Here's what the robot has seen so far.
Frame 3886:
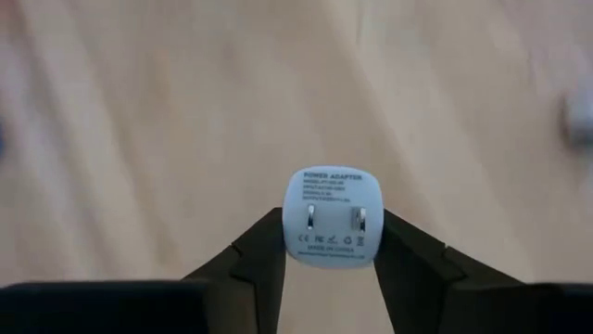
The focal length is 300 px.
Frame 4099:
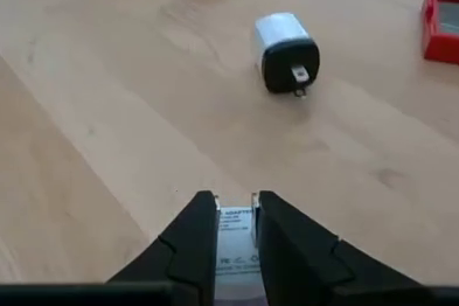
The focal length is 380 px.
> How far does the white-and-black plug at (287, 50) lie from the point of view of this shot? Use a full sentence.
The camera is separated from the white-and-black plug at (287, 50) by 19.1 centimeters.
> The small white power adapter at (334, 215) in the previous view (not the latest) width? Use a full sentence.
The width of the small white power adapter at (334, 215) in the previous view (not the latest) is 2.9 centimeters.
